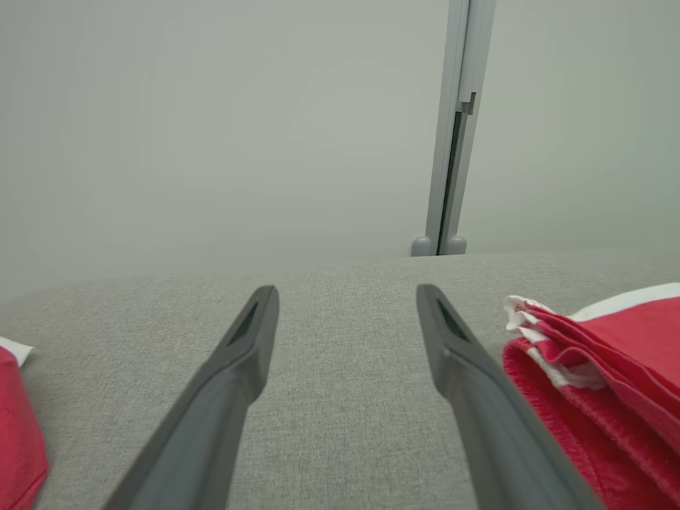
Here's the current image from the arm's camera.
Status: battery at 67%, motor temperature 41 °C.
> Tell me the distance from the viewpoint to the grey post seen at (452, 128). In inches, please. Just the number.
24.4
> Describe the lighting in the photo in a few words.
Soft and even
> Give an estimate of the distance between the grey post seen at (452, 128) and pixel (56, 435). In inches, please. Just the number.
25.6
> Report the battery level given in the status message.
The battery level is 67%.
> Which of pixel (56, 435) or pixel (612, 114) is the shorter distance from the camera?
pixel (56, 435)
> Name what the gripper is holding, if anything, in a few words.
Nothing; it's empty.
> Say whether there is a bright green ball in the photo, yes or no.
No, there isn't.
